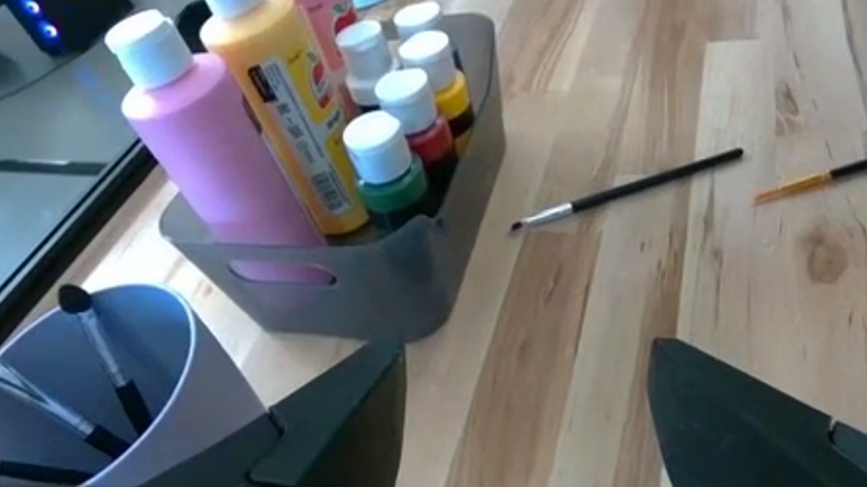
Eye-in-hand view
Required end-effector translation to the pink bottle near 183,105 in mm? A rough figure will do. Answer in JSON. Positive means right and up and forward.
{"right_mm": -131, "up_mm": 29, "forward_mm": 172}
How far to the left or right of where the gripper is pointing is the grey tray near 390,297 in mm? A rough figure will do. Answer in JSON. Use signs: + is right.
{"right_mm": -48}
fingertips to the grey tray near 390,297, forward component along the gripper's pointing direction only in mm? A rough figure will do. Answer in JSON.
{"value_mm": 179}
